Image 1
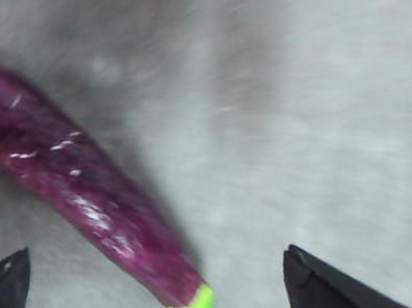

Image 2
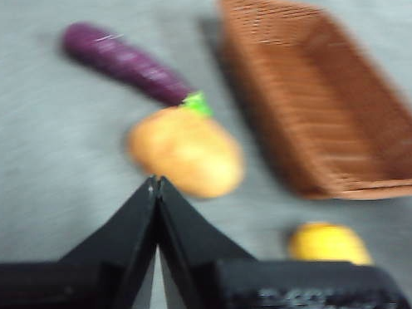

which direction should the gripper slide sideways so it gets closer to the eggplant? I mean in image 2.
Left

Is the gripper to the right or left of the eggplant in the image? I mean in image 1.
Right

